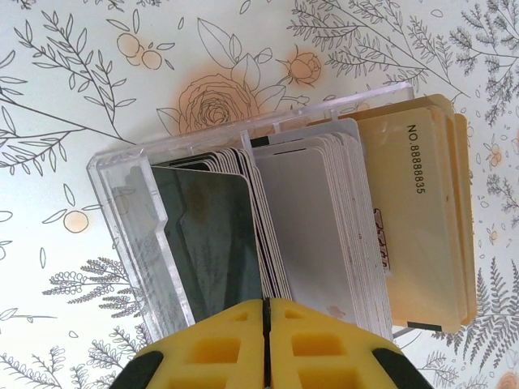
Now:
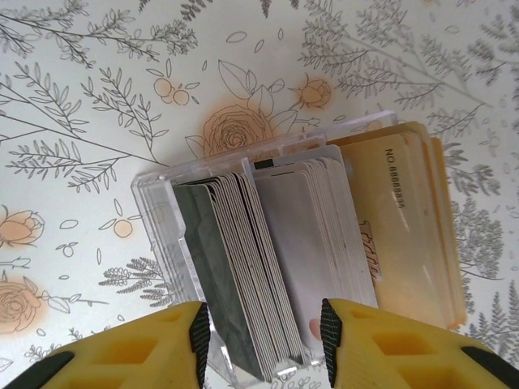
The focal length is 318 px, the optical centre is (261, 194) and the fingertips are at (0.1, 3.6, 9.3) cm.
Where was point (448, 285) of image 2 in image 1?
[463, 277]
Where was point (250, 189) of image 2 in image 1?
[252, 168]
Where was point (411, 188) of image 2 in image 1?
[435, 170]
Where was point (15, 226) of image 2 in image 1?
out of view
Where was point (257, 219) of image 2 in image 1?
[259, 205]
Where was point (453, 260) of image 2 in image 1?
[469, 250]
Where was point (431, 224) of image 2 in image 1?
[451, 210]
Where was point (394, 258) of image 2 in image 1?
[407, 250]
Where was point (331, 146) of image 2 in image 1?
[345, 120]
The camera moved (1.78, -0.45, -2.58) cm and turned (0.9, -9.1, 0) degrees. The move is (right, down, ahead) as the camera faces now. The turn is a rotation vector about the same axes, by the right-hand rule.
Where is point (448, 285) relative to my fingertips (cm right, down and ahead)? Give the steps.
Same point in image 1: (463, 277)
Lens distortion: small
Without the rotation = (463, 277) rotated by (-0.9, 9.1, 0) degrees = (544, 293)
Shift in x = 544 − 448 = 96 px
Pixels from centre = 544 − 261 = 283 px
Depth = (focal length × move right − pixels from centre × move ahead) / shift = (318 × 1.78 − 283 × (-2.58)) / 96 = (566.04 − (-730.14)) / 96 = 1296.18 / 96 = 13.5 cm
Right of the camera = (x − centre x) × depth / focal length = (448 − 261) × 13.5 / 318 = 7.9 cm
Down from the camera = (y − centre y) × depth / focal length = (285 − 194) × 13.5 / 318 = 3.9 cm
Offset = (right, down, depth) − fingertips = (7.9, 3.9, 13.5) − (0.1, 3.6, 9.3) = (7.8, 0.3, 4.2) cm
If I closed now, would that point be between the fingertips? no
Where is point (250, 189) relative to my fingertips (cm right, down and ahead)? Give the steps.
Same point in image 1: (252, 168)
Lens distortion: small
Without the rotation = (252, 168) rotated by (-0.9, 9.1, 0) degrees = (303, 173)
Shift in x = 303 − 250 = 53 px
Pixels from centre = 303 − 261 = 42 px
Depth = (focal length × move right − pixels from centre × move ahead) / shift = (318 × 1.78 − 42 × (-2.58)) / 53 = (566.04 − (-108.36)) / 53 = 674.4 / 53 = 12.7 cm
Right of the camera = (x − centre x) × depth / focal length = (250 − 261) × 12.7 / 318 = -0.4 cm
Down from the camera = (y − centre y) × depth / focal length = (189 − 194) × 12.7 / 318 = -0.2 cm
Offset = (right, down, depth) − fingertips = (-0.4, -0.2, 12.7) − (0.1, 3.6, 9.3) = (-0.5, -3.8, 3.4) cm
If I closed now, would that point be between the fingertips? no
